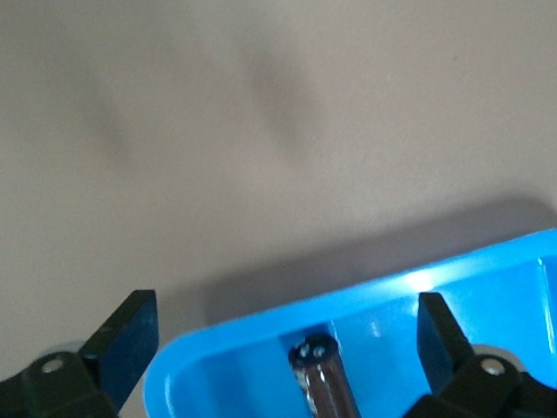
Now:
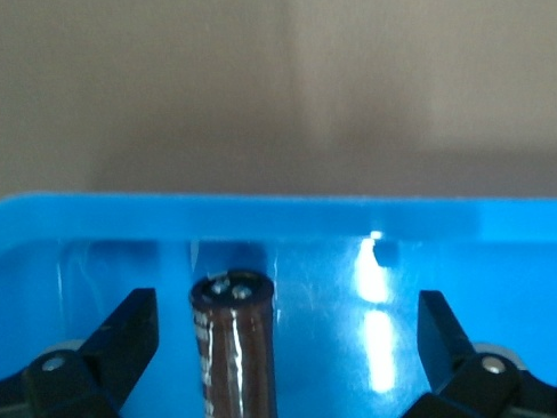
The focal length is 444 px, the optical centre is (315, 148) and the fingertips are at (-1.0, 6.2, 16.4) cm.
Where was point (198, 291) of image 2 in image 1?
[292, 358]
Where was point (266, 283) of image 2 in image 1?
[331, 341]
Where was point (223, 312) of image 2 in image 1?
[311, 367]
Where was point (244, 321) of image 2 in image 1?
[326, 369]
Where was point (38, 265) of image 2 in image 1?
[193, 374]
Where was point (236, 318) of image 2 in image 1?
[321, 369]
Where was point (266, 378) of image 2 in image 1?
[348, 398]
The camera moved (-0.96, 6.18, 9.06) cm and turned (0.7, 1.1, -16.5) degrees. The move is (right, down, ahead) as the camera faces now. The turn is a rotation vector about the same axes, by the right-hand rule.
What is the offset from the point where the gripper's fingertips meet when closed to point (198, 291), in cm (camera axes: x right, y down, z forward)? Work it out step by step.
Same point in image 1: (292, 358)
Lens distortion: small
Corrected for the turn = (292, 358) rotated by (-0.7, -1.1, 16.5) degrees = (223, 349)
Parallax in y = 349 - 291 = 58 px
Pixels from centre = 349 - 148 = 201 px
Depth = (focal length × move down - pixels from centre × move ahead) / parallax = (444 × 6.18 - 201 × 9.06) / 58 = (2743.92 - 1821.06) / 58 = 922.86 / 58 = 15.9 cm
Right of the camera = (x - centre x) × depth / focal length = (198 - 315) × 15.9 / 444 = -4.2 cm
Down from the camera = (y - centre y) × depth / focal length = (291 - 148) × 15.9 / 444 = 5.1 cm
Offset = (right, down, depth) - fingertips = (-4.2, 5.1, 15.9) - (-1.0, 6.2, 16.4) = (-3.2, -1.1, -0.5) cm
Between the fingers? maybe
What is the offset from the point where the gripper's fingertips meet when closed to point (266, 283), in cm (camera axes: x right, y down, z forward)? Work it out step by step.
Same point in image 1: (331, 341)
Lens distortion: small
Corrected for the turn = (331, 341) rotated by (-0.7, -1.1, 16.5) degrees = (266, 343)
Parallax in y = 343 - 283 = 60 px
Pixels from centre = 343 - 148 = 195 px
Depth = (focal length × move down - pixels from centre × move ahead) / parallax = (444 × 6.18 - 195 × 9.06) / 60 = (2743.92 - 1766.7) / 60 = 977.22 / 60 = 16.3 cm
Right of the camera = (x - centre x) × depth / focal length = (266 - 315) × 16.3 / 444 = -1.8 cm
Down from the camera = (y - centre y) × depth / focal length = (283 - 148) × 16.3 / 444 = 5.0 cm
Offset = (right, down, depth) - fingertips = (-1.8, 5.0, 16.3) - (-1.0, 6.2, 16.4) = (-0.8, -1.2, -0.1) cm
Between the fingers? maybe
